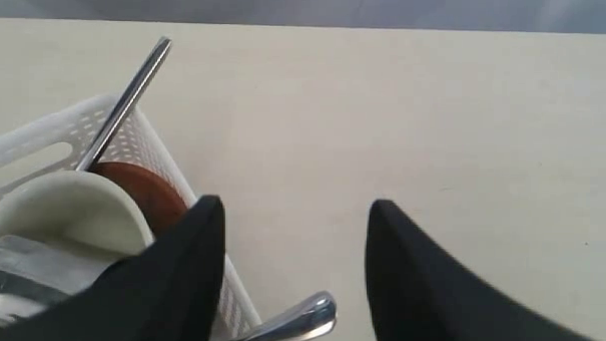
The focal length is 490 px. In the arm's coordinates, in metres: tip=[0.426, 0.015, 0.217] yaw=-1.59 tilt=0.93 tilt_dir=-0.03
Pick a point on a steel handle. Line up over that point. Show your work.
Steel handle: at (285, 324)
Where the gripper would land: (274, 331)
Offset right in the image ≈ 0.005 m
Offset up in the image ≈ 0.003 m
Image right, in the arm's axes = (cos(yaw), sin(yaw)) = (cos(-1.59), sin(-1.59)) = (-0.019, -1.000)
Image up, in the arm's axes = (-sin(yaw), cos(yaw)) = (1.000, -0.019)
Move = offset right * image right + offset up * image up = 0.005 * (-0.019, -1.000) + 0.003 * (1.000, -0.019) = (0.003, -0.005) m
Target = tip + move = (0.426, 0.015) + (0.003, -0.005) = (0.429, 0.010) m
Distance to move = sqrt(0.003^2 + (-0.005)^2) = 0.006 m
Lined up before the move (within 0.02 m)? 0.006 < 0.02, so yes
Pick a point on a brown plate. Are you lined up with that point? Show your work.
Brown plate: at (145, 188)
Where the gripper would land: (274, 331)
Offset right in the image ≈ -0.082 m
Offset up in the image ≈ 0.089 m
Image right, in the arm's axes = (cos(yaw), sin(yaw)) = (cos(-1.59), sin(-1.59)) = (-0.019, -1.000)
Image up, in the arm's axes = (-sin(yaw), cos(yaw)) = (1.000, -0.019)
Move = offset right * image right + offset up * image up = -0.082 * (-0.019, -1.000) + 0.089 * (1.000, -0.019) = (0.091, 0.080) m
Target = tip + move = (0.426, 0.015) + (0.091, 0.080) = (0.517, 0.095) m
Distance to move = sqrt(0.091^2 + 0.080^2) = 0.121 m
Lined up (within 0.02 m)? 0.121 >= 0.02, so no
